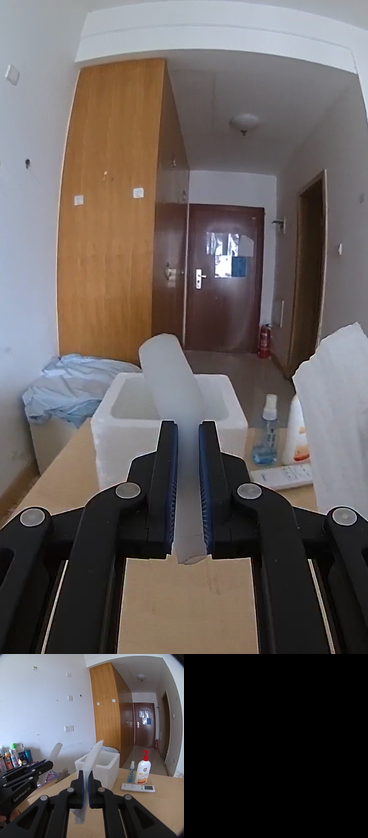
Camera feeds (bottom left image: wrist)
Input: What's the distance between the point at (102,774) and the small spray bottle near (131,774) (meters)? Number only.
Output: 0.204
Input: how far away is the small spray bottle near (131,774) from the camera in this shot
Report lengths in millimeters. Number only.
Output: 424
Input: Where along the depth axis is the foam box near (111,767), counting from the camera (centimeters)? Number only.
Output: 32.1
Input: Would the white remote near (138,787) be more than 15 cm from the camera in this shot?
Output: yes
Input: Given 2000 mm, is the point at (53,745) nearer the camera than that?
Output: yes
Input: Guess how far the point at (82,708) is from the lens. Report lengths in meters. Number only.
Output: 1.538
